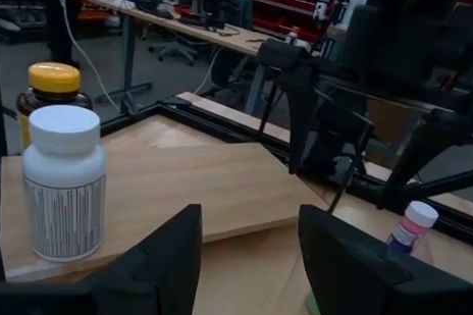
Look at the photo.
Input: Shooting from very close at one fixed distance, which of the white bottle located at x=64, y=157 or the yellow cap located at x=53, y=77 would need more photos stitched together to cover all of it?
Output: the white bottle
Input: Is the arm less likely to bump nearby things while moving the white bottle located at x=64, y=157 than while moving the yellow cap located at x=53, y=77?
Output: no
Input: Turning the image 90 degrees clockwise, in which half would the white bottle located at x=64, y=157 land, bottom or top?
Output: top
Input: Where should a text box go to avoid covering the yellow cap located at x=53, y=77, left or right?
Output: right
